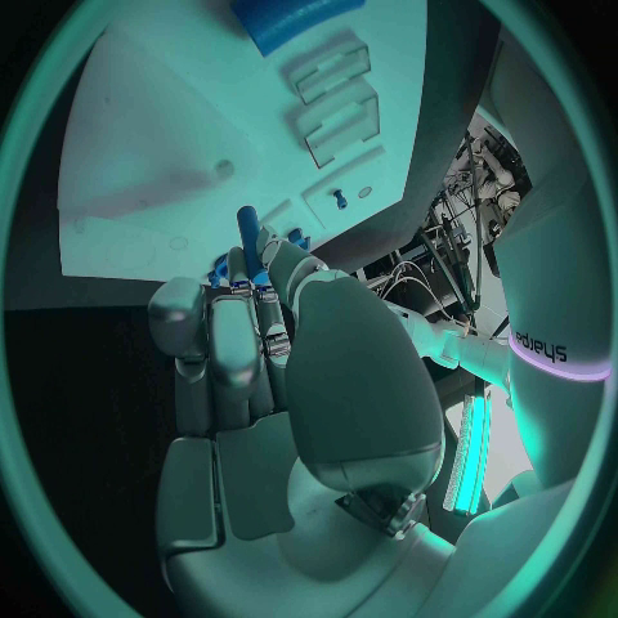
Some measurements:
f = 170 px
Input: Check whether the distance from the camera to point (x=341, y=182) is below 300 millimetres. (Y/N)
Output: Y
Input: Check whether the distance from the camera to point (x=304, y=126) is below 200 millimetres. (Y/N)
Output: Y
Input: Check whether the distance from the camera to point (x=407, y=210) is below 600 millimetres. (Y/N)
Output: Y
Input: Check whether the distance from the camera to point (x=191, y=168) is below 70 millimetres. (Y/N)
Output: N
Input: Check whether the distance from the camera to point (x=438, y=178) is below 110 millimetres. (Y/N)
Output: N
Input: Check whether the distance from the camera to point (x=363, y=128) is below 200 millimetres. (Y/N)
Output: Y
